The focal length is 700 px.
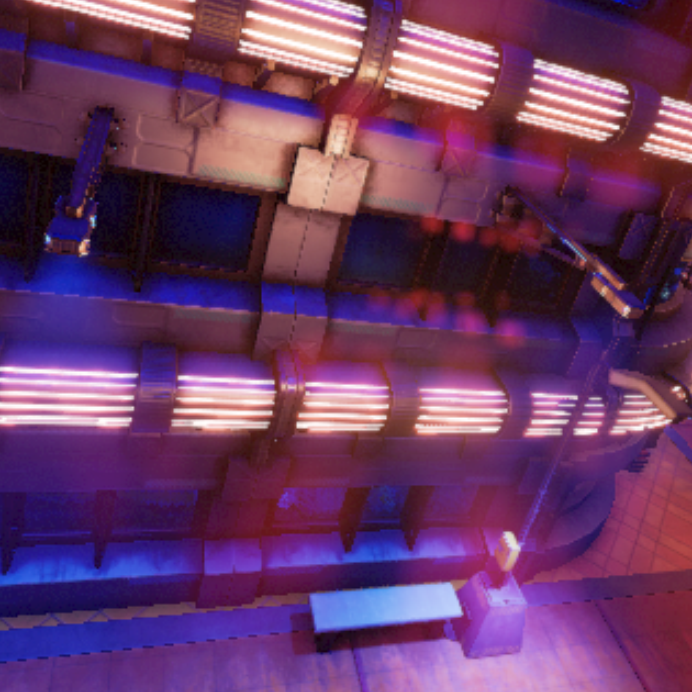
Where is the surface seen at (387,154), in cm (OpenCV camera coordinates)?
(55, -240, 859)

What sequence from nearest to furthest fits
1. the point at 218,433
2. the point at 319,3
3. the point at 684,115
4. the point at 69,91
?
the point at 319,3
the point at 69,91
the point at 684,115
the point at 218,433

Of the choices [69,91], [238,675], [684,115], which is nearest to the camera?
[69,91]

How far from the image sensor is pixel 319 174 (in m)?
8.45

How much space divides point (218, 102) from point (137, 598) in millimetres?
7841

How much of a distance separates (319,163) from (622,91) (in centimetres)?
379

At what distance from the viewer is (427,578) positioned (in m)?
13.3

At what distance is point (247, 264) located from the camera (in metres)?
9.79

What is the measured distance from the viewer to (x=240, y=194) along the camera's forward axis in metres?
9.30

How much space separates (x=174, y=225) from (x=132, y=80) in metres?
2.15

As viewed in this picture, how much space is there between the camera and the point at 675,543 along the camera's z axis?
51.3ft

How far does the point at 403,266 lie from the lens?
34.0 feet

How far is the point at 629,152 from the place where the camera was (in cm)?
844

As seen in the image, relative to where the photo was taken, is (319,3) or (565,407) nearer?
(319,3)

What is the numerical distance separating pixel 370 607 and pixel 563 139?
786 cm

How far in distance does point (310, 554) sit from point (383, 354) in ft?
13.6

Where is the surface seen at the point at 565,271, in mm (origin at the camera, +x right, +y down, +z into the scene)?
(3614, -1236, 10995)

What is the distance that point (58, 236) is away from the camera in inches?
202

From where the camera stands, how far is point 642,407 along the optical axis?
36.6ft

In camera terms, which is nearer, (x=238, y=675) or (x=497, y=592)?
(x=238, y=675)

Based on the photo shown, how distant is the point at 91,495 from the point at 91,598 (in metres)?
1.53

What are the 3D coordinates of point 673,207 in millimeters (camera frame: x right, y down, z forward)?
(4889, -2066, 9678)

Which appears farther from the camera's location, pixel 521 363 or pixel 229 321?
pixel 521 363
